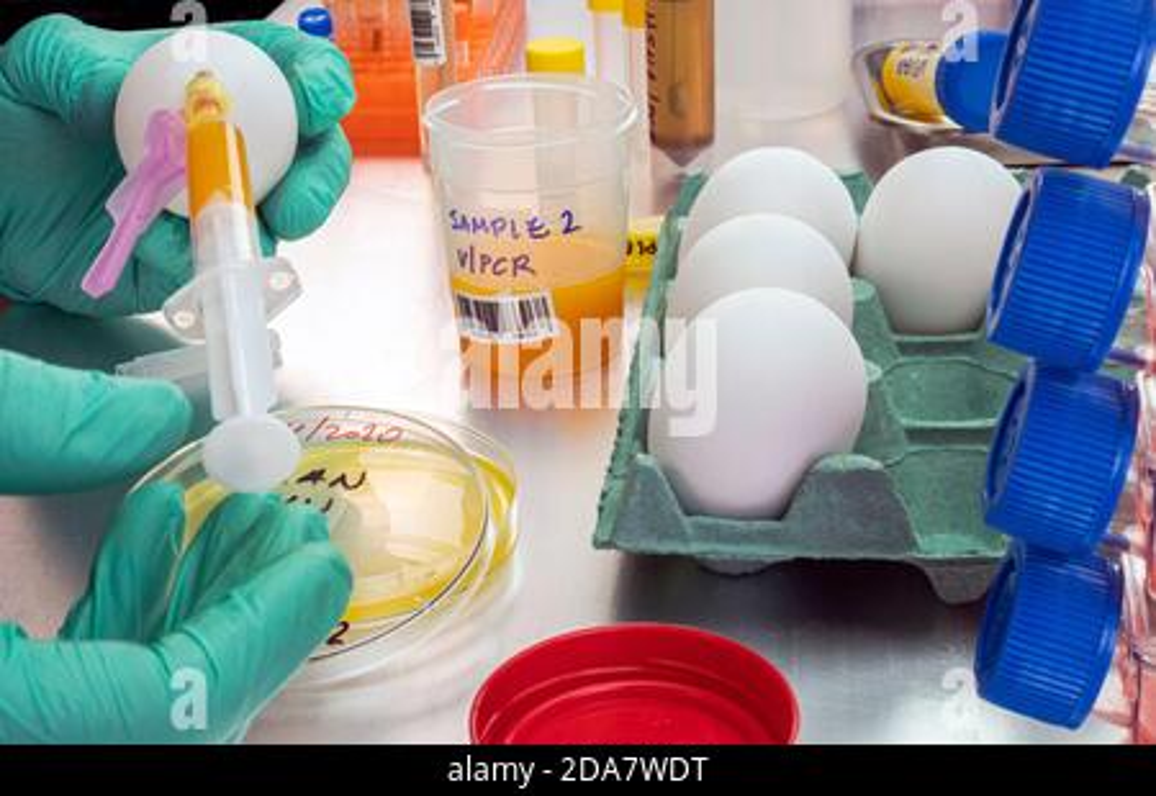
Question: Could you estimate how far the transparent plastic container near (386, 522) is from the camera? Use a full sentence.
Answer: The transparent plastic container near (386, 522) is at a depth of 53.6 cm.

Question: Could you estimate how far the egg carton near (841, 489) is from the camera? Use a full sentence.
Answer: The egg carton near (841, 489) is at a depth of 49.1 cm.

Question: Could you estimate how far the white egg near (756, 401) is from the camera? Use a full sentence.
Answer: The white egg near (756, 401) is at a depth of 49.3 cm.

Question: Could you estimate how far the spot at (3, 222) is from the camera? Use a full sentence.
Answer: The spot at (3, 222) is at a depth of 64.8 cm.

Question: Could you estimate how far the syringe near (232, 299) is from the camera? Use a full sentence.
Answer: The syringe near (232, 299) is at a depth of 49.9 cm.

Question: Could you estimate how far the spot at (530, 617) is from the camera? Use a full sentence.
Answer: The spot at (530, 617) is at a depth of 51.7 cm.

